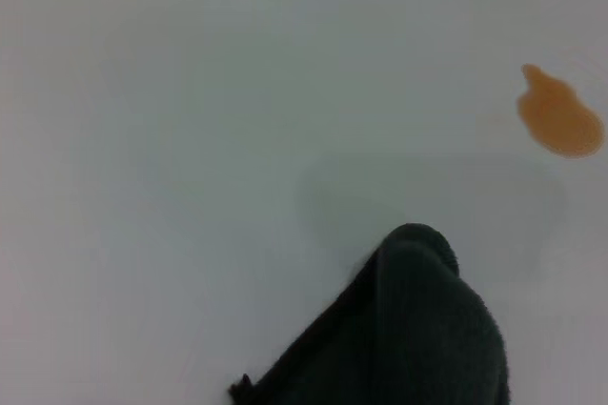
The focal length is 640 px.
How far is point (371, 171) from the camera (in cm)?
25.4
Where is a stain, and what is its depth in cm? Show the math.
Position in the image: (561, 117)
Opposite edges: (527, 86), (592, 155)
Size in the image = √((592 - 527)² + (155 - 86)²) = 95 px
Physical size ≈ 4.2 cm
Distance = focal length × physical size / size in the image = 640 × 4.2 / 95 = 28.3 cm
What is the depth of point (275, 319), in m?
0.214
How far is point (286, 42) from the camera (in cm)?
29.7
